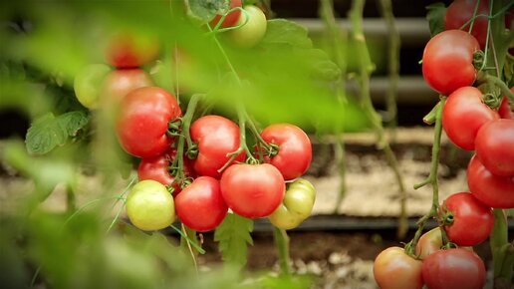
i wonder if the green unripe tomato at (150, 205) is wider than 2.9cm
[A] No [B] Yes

B

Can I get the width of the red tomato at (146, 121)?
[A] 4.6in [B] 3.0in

B

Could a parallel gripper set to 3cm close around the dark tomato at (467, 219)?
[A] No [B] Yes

A

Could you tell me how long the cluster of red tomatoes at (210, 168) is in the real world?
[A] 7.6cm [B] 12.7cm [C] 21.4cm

C

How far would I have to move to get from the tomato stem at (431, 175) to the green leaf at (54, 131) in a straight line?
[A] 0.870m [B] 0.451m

B

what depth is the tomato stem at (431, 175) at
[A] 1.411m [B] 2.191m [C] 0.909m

A

